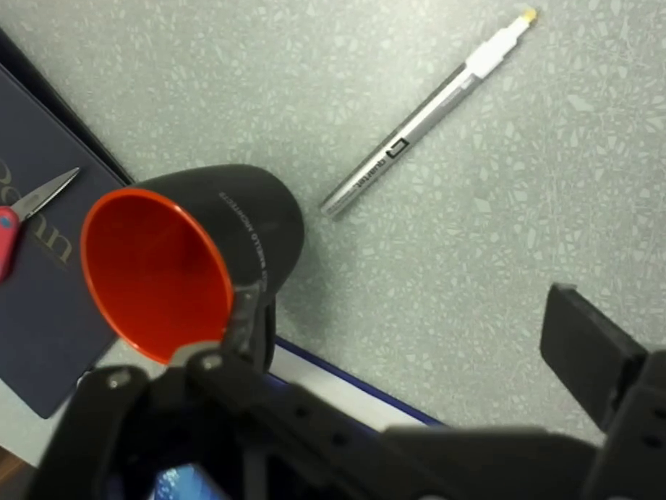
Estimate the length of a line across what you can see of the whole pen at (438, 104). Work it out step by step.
Actual span ≈ 13.2 cm
Edges: (327, 215), (534, 9)
Span in pixels = √((534 − 327)² + (215 − 9)²) = 292 px
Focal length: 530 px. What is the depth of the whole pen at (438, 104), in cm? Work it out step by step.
Depth = focal length × actual span / span in pixels = 530 × 13.2 / 292 = 24.0 cm
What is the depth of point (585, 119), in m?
0.211
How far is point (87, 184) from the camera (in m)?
0.347
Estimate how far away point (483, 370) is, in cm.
27.4
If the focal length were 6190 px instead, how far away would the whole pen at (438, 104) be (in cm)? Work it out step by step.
Depth = focal length × actual span / span in pixels = 6190 × 13.2 / 292 = 279.8 cm
